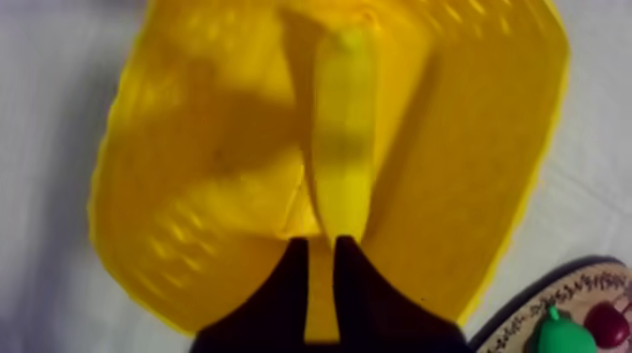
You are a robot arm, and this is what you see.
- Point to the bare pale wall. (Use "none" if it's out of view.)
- none
